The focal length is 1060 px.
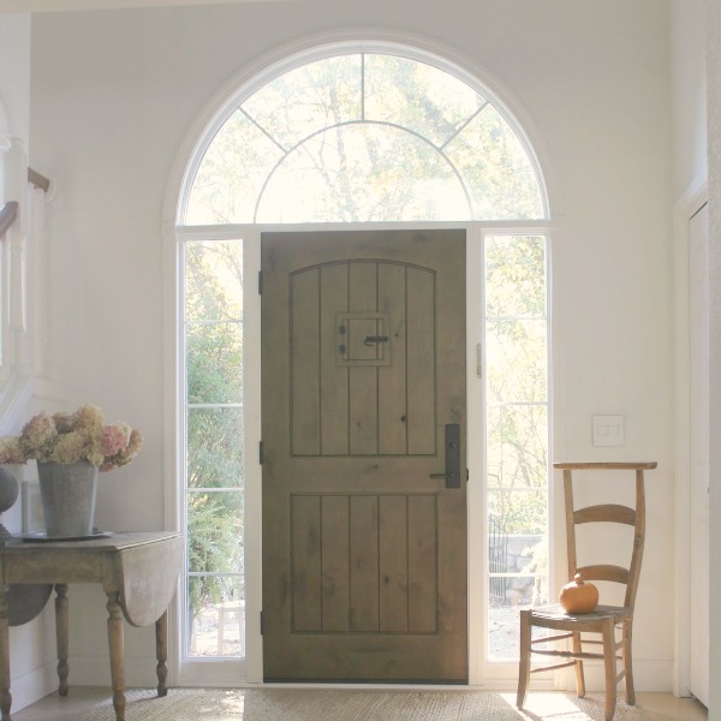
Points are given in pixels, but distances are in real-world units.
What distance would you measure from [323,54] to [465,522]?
217 centimetres

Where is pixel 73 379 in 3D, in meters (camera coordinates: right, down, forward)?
(-1.29, 0.08, 4.79)

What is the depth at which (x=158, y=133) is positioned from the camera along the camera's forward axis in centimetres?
479

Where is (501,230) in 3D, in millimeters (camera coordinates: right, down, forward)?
(621, -574, 4668)

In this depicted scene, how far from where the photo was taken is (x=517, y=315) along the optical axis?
4676 mm

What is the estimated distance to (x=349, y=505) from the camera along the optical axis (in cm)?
464

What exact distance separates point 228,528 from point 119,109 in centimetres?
195

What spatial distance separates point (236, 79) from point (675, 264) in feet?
6.85

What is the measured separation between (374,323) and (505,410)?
688 mm

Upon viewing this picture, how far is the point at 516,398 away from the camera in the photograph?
15.3ft

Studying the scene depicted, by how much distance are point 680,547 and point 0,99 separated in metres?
3.49

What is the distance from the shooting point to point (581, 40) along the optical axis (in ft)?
15.3

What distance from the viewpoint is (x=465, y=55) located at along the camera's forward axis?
4652 mm

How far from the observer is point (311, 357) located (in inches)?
185

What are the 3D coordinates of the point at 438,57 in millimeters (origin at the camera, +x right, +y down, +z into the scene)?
(341, -1337, 4672)

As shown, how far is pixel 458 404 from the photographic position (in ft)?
15.2

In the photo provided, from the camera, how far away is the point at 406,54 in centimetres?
473

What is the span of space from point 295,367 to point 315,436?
1.05 feet
